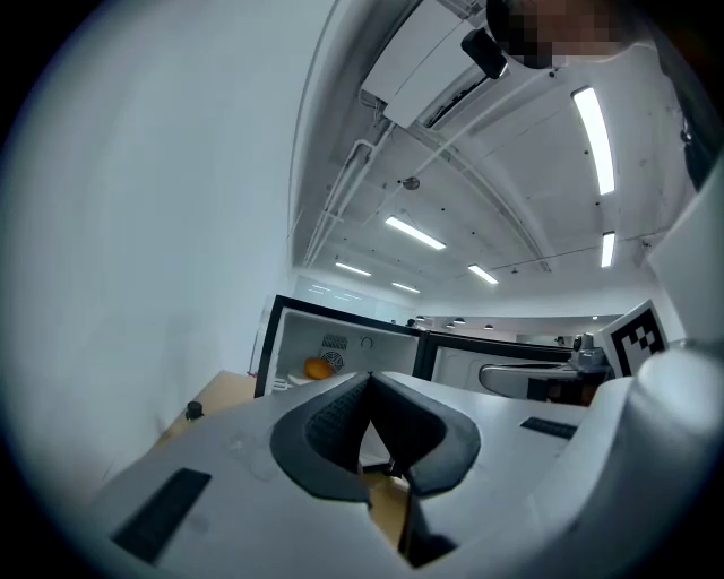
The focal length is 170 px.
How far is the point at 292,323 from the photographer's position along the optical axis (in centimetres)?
52.5

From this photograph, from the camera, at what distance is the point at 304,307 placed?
1.170 feet

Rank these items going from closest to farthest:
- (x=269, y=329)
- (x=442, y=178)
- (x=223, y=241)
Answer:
(x=269, y=329) < (x=223, y=241) < (x=442, y=178)

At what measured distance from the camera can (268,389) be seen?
309mm

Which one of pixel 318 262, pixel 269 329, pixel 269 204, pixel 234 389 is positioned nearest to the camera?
pixel 269 329

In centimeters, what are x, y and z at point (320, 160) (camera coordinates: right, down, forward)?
(-56.3, -165.2, 185.1)

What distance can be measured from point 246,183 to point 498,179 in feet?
8.751

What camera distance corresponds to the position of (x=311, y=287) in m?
4.813

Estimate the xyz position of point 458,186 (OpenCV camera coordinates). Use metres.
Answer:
(1.405, -1.536, 2.139)

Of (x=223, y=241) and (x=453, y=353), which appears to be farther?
(x=223, y=241)

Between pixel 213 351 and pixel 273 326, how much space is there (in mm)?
599

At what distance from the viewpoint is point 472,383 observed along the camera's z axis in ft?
1.074

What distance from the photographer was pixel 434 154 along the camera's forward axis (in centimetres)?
133.6

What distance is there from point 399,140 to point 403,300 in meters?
4.588

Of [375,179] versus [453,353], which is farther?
[375,179]

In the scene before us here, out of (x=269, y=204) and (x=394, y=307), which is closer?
(x=269, y=204)

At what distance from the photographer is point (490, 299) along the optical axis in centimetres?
409.4

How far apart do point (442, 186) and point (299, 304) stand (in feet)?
9.180

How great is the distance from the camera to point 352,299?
204.87 inches

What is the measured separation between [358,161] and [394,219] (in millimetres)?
1016

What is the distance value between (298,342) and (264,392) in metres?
0.228

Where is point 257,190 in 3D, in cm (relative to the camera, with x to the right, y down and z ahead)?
(-47.7, -43.7, 62.5)

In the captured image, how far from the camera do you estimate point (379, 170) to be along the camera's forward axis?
227.9 cm
